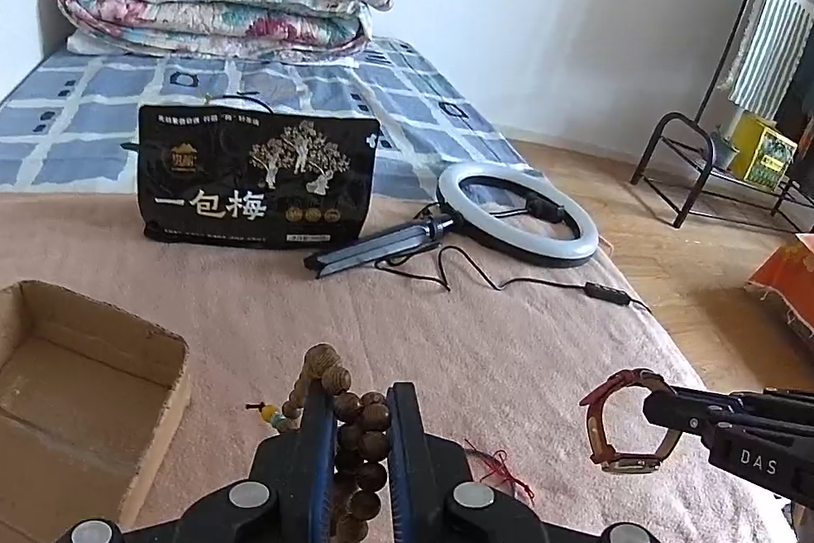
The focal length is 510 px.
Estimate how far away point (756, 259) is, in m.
1.744
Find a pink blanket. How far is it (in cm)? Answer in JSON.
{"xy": [500, 370], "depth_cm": 47.6}
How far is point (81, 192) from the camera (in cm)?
53.9
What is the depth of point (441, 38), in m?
1.629
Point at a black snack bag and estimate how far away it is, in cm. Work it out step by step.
Location: (224, 175)
Endpoints: (137, 169), (371, 186)
Span in the image = sqrt((371 - 137)^2 + (186 - 169)^2) = 235 px
True span ≈ 23.7 cm
Depth = focal length * true span / span in the image = 510 * 23.7 / 235 = 51.4 cm
